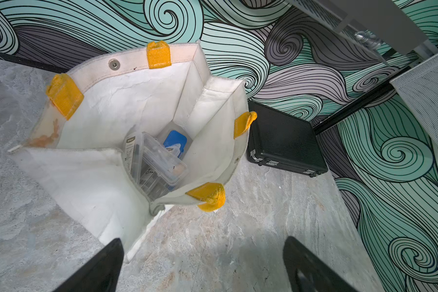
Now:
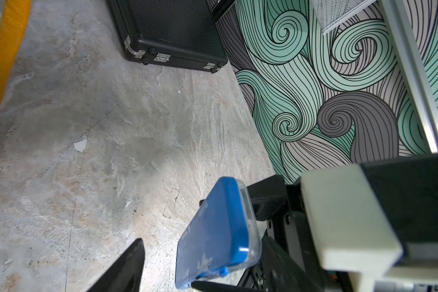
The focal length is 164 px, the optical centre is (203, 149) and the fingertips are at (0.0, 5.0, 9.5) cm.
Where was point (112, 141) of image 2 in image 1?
[231, 212]
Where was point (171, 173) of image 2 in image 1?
[264, 253]
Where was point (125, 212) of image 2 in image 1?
[229, 268]
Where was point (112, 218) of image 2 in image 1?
[221, 268]
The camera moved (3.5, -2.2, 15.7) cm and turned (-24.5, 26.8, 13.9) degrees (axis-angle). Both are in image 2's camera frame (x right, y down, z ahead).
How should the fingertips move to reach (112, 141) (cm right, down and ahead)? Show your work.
Same point in image 1: (231, 212)
Lens distortion: small
Corrected for the turn = (231, 212) rotated by (24.5, -26.8, -13.9) degrees = (158, 140)
Disparity in x = 158 - 112 = 46 px
Pixels from centre = 158 - 203 = -45 px
Depth = (focal length · move right - pixels from centre · move ahead) / disparity = (164 · 3.5 - (-45) · 15.7) / 46 = (574 - (-706.5)) / 46 = 1280.5 / 46 = 27.8 cm
Right of the camera ≈ -15.4 cm
Down from the camera ≈ -1.2 cm
Offset = (right, down, depth) - fingertips = (-15.4, -1.2, 27.8) - (0.0, 5.0, 9.5) = (-15.4, -6.2, 18.3) cm
Would the fingertips close on that exact spot? no
